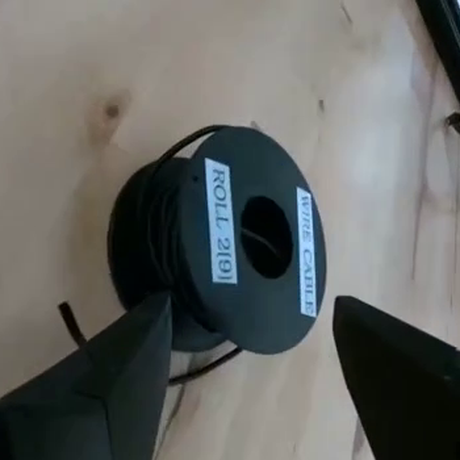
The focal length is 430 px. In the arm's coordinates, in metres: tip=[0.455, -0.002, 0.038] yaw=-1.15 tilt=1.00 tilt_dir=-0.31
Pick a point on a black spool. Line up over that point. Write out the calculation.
Black spool: at (243, 309)
Going straight down, the gripper lands at: (244, 312)
Error right in the picture ≈ -0.001 m
Error up in the picture ≈ 0.000 m
Picture right, in the arm's axes = (cos(yaw), sin(yaw)) = (cos(-1.15), sin(-1.15)) = (0.408, -0.913)
Picture up, in the arm's axes = (-sin(yaw), cos(yaw)) = (0.913, 0.408)
Move = error right × picture right + error up × picture up = -0.001 × (0.408, -0.913) + 0.000 × (0.913, 0.408) = (0.000, 0.001) m
Target = tip + move = (0.455, -0.002) + (0.000, 0.001) = (0.455, -0.001) m
Length of the move = √(0.000² + 0.001²) = 0.001 m
Already lined up (within 0.02 m)? 0.001 < 0.02, so yes
